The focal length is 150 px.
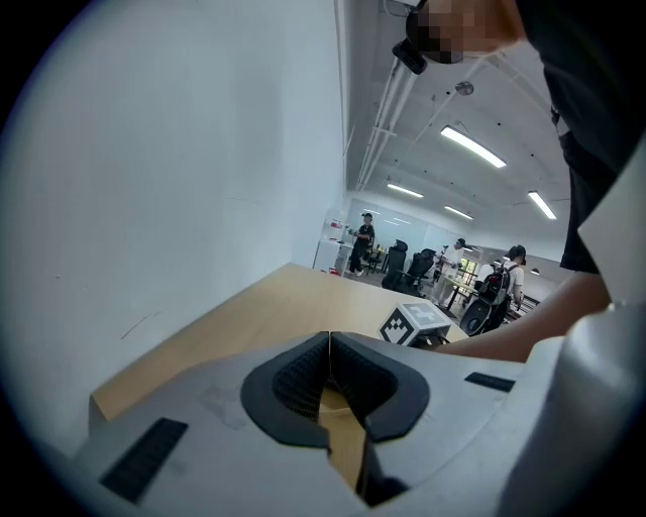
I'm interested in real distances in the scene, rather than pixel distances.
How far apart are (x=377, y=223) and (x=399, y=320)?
4677mm

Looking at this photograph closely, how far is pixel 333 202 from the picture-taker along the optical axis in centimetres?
235.8

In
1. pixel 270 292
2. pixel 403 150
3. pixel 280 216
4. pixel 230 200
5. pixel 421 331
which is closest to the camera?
pixel 421 331

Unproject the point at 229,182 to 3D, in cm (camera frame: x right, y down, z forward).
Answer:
(-22.8, -18.2, 30.7)

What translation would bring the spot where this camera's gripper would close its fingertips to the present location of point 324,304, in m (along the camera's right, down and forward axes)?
(-0.012, 0.122, 0.459)

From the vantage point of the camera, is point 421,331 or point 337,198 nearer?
point 421,331

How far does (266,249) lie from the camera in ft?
2.024

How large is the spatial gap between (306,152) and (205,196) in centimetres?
62.3

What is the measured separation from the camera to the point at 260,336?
32.7 cm

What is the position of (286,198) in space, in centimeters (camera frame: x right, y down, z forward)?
(-17.7, -27.2, 65.0)

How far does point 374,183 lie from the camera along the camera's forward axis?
165.48 inches

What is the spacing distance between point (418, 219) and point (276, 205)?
16.003ft

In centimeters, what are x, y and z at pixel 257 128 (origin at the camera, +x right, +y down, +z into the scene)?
(-18.1, -34.8, 31.5)

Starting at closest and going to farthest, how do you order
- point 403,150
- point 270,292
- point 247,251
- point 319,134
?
point 247,251
point 270,292
point 319,134
point 403,150

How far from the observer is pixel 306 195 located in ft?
3.062

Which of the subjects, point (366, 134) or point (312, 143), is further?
point (366, 134)

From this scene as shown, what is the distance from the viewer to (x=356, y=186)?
4223 millimetres

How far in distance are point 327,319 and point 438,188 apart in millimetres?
5499

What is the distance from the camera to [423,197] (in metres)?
4.070

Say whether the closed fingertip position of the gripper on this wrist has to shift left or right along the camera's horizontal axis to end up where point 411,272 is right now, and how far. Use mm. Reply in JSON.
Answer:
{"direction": "right", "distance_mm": 1422}

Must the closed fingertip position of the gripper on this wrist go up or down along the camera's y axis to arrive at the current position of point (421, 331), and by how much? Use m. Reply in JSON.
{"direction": "down", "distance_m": 0.043}

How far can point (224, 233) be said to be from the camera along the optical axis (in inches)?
13.65

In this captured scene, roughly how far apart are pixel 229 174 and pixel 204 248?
0.183 m

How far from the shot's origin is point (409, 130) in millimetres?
2335

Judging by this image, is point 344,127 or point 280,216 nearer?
point 280,216

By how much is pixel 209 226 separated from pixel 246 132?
0.811 feet

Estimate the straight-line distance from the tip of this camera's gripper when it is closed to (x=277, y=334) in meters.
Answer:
0.305
